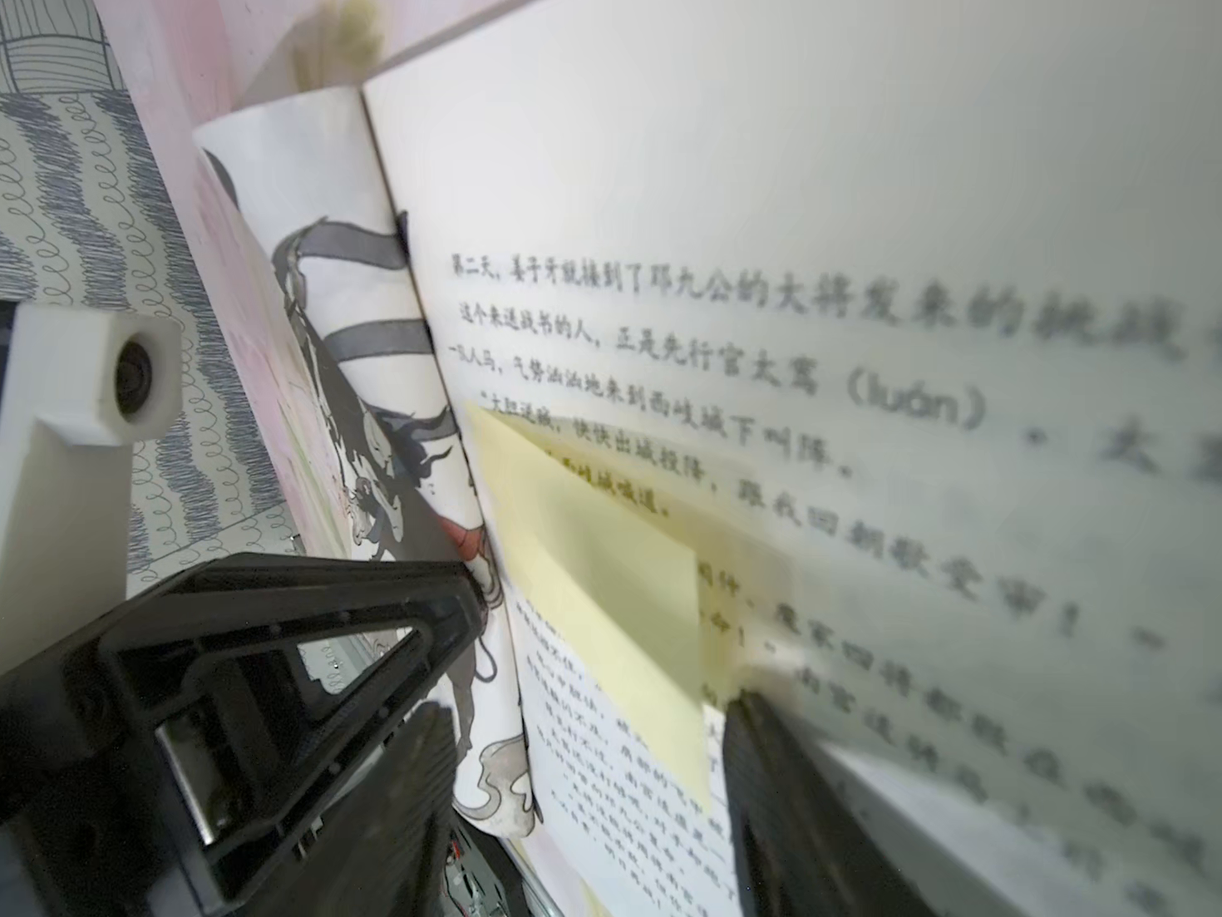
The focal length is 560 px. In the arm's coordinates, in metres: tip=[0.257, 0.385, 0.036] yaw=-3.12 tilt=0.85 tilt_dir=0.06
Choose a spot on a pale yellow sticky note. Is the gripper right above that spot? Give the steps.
Pale yellow sticky note: pixel (593, 566)
Going straight down, the gripper lands at: (669, 656)
Offset right in the picture ~ -0.021 m
Offset up in the picture ~ 0.008 m
Picture right, in the arm's axes = (cos(yaw), sin(yaw)) = (cos(-3.12), sin(-3.12)) = (-1.000, -0.022)
Picture up, in the arm's axes = (-sin(yaw), cos(yaw)) = (0.022, -1.000)
Move = offset right * picture right + offset up * picture up = -0.021 * (-1.000, -0.022) + 0.008 * (0.022, -1.000) = (0.021, -0.008) m
Target = tip + move = (0.257, 0.385) + (0.021, -0.008) = (0.278, 0.377) m
Length of the move = sqrt(0.021**2 + (-0.008)**2) = 0.022 m
Lined up (within 0.02 m)? 0.022 >= 0.02, so no
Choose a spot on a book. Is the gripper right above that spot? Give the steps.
Book: pixel (893, 234)
Going straight down, the gripper lands at: (669, 656)
Offset right in the picture ~ 0.022 m
Offset up in the picture ~ 0.079 m
Picture right, in the arm's axes = (cos(yaw), sin(yaw)) = (cos(-3.12), sin(-3.12)) = (-1.000, -0.022)
Picture up, in the arm's axes = (-sin(yaw), cos(yaw)) = (0.022, -1.000)
Move = offset right * picture right + offset up * picture up = 0.022 * (-1.000, -0.022) + 0.079 * (0.022, -1.000) = (-0.020, -0.079) m
Target = tip + move = (0.257, 0.385) + (-0.020, -0.079) = (0.237, 0.306) m
Length of the move = sqrt((-0.020)**2 + (-0.079)**2) = 0.081 m
Lined up (within 0.02 m)? 0.081 >= 0.02, so no
